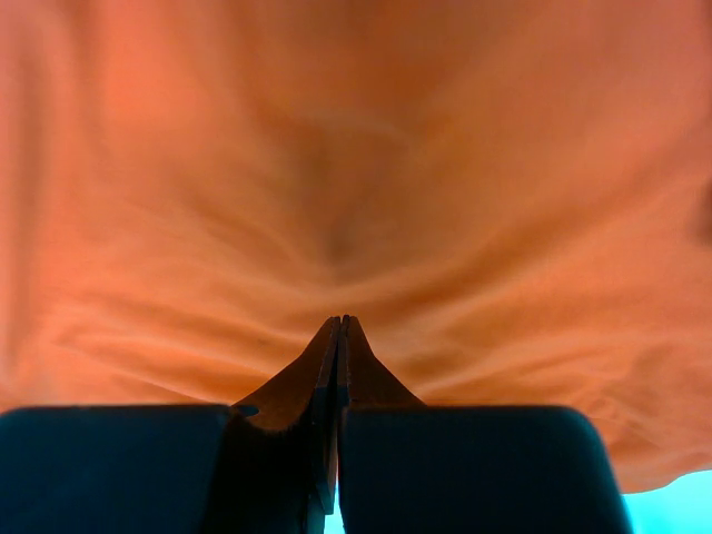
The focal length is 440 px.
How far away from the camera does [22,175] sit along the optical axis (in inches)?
6.31

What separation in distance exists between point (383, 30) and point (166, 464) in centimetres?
10.2

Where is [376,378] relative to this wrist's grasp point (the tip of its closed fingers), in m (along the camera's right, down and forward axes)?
(0.009, 0.003, -0.057)

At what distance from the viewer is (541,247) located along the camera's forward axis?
135 mm

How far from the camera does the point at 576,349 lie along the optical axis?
16.0 centimetres

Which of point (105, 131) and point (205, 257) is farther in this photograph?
point (205, 257)

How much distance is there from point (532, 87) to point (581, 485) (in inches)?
3.86

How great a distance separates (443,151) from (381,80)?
0.025m

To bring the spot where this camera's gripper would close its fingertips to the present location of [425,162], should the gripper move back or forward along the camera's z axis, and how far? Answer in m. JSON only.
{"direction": "back", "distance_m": 0.025}

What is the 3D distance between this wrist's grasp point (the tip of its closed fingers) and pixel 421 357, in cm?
5.1

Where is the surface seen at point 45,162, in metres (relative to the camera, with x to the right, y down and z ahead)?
(-0.111, -0.038, 0.154)

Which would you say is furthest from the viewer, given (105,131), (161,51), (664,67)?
(105,131)

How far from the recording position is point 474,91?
0.354ft

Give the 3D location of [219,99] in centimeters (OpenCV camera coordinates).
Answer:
(-3.9, -4.9, 12.4)

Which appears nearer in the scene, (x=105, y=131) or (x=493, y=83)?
(x=493, y=83)

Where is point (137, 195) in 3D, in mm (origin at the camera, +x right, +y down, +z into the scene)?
(-78, -27, 155)

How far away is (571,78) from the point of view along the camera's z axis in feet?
0.330

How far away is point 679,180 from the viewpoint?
0.111m

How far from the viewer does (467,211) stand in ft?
0.433

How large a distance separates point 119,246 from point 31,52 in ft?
0.241

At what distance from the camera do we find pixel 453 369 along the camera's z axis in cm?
18.6

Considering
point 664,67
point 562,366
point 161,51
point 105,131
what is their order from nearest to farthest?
point 664,67 < point 161,51 < point 105,131 < point 562,366

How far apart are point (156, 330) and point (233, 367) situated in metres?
0.042

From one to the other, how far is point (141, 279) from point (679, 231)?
0.195 meters

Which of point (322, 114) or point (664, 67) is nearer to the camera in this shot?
point (664, 67)

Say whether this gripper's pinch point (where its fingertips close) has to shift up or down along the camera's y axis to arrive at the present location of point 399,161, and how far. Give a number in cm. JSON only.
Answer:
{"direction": "up", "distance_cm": 5.0}

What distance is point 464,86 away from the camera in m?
0.107
